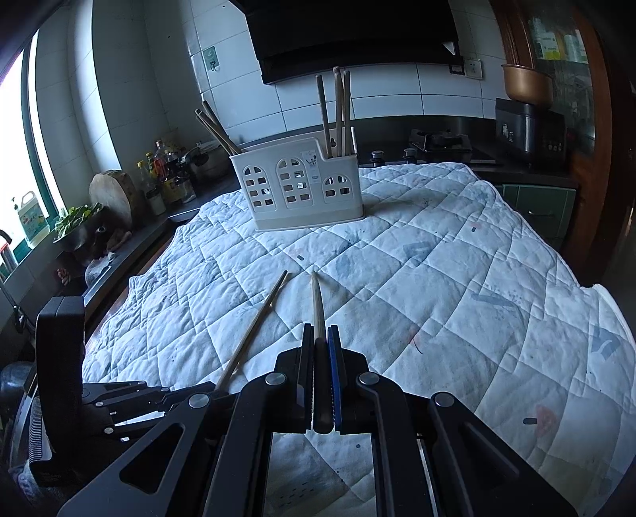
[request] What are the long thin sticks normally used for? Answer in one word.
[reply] Eating
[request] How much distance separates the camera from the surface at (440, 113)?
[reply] Roughly 865mm from the viewpoint.
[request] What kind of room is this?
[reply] It is a kitchen with tiled walls and dark countertops.
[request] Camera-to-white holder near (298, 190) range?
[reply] Close to 359mm.
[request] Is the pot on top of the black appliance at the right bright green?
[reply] No, the pot on top of the black appliance is a copper or brown colour.
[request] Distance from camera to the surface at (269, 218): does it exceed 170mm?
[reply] yes
